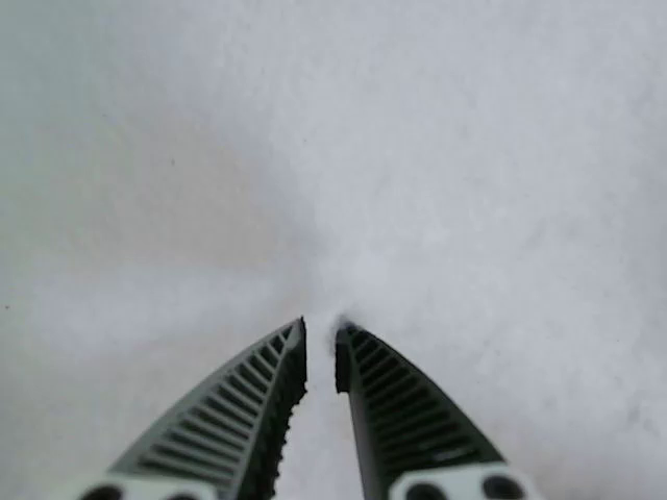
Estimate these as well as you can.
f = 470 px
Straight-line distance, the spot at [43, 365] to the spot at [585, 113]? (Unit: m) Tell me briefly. The straight-line distance between the spot at [43, 365] and the spot at [585, 113] is 0.185 metres.
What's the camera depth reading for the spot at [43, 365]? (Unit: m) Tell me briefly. The spot at [43, 365] is at a depth of 0.149 metres.
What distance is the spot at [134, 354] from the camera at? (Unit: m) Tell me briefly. In camera coordinates, the spot at [134, 354] has a depth of 0.149 metres.
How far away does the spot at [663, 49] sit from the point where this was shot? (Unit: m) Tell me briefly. Seen from the camera, the spot at [663, 49] lies at a depth of 0.142 metres.
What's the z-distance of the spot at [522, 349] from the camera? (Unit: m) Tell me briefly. The estimated depth of the spot at [522, 349] from the camera is 0.153 metres.
